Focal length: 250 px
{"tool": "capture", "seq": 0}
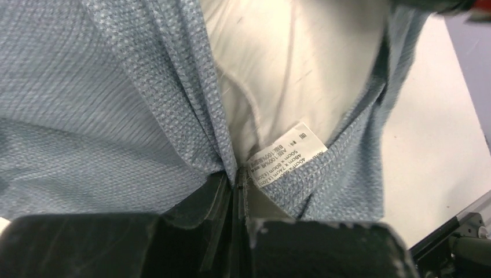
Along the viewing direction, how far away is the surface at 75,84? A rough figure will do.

6 inches

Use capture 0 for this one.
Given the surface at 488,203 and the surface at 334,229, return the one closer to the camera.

the surface at 334,229

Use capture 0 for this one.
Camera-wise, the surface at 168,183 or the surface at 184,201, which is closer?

the surface at 184,201

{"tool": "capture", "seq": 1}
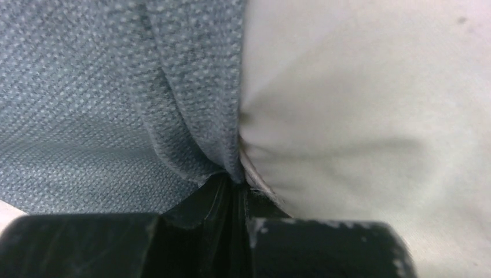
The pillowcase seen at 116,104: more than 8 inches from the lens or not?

no

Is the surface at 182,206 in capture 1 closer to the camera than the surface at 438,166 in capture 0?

yes

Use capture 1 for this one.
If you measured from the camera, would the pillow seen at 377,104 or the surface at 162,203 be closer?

the pillow seen at 377,104

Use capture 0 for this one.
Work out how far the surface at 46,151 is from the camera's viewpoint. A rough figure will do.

6 inches

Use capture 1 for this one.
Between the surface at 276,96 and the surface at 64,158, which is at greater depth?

the surface at 64,158

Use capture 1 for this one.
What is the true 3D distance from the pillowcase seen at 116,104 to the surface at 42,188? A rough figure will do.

3 inches

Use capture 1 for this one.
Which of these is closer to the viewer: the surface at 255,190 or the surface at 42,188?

the surface at 255,190

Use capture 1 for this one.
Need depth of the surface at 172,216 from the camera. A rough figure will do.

3 inches

